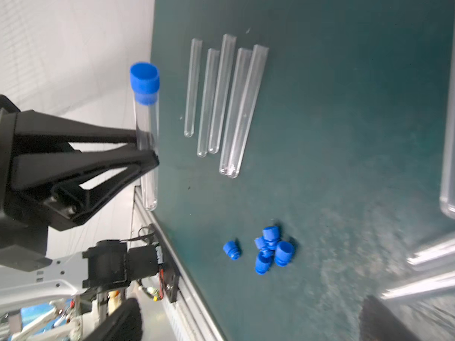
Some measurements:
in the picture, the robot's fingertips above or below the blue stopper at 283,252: below
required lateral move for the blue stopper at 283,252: right
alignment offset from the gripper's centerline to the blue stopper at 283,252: right by 4 cm, then down by 9 cm
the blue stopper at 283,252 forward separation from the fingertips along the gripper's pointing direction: 12 cm
